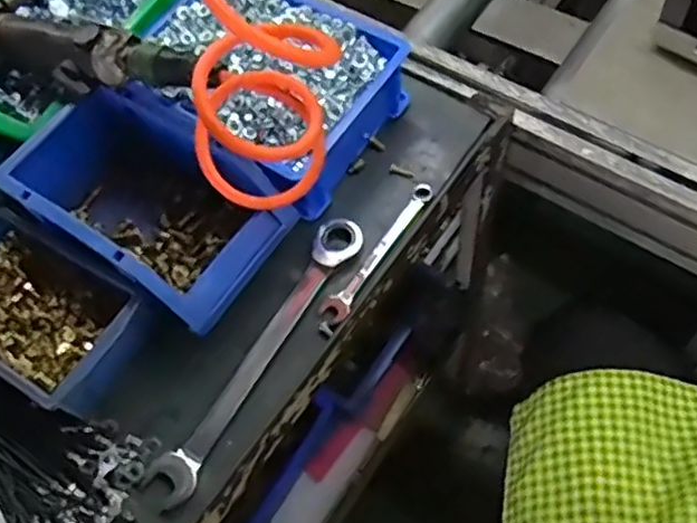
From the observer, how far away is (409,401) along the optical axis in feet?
2.900

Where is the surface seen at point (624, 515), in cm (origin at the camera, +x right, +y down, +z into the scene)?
(20.6, 18.9, 51.5)

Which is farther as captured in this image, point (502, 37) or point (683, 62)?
point (502, 37)

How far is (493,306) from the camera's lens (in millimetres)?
1145

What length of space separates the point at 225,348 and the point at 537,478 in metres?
0.267

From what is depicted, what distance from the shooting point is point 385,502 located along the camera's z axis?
1.206m

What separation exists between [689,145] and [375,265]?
270 millimetres

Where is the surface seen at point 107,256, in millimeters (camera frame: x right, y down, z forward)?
(-156, -3, 460)

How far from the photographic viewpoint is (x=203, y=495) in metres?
0.450

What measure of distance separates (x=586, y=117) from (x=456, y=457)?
818 mm

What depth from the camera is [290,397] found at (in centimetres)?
48.0

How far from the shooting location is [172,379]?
0.495 meters

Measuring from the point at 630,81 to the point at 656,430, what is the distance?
29.1cm

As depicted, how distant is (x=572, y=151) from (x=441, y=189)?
11.8 cm

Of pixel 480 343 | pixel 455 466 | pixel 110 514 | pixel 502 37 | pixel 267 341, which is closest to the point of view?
pixel 110 514

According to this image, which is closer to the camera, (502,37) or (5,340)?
(5,340)

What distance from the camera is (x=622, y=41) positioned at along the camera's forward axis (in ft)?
2.023

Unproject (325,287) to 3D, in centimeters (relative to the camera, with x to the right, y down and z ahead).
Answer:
(-1.6, 1.9, 50.5)

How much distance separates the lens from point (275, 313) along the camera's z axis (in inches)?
20.14

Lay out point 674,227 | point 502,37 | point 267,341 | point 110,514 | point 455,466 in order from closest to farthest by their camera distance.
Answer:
point 110,514, point 267,341, point 674,227, point 502,37, point 455,466

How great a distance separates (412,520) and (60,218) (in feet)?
3.008

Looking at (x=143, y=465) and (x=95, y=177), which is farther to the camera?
(x=95, y=177)

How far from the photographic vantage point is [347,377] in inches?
34.09
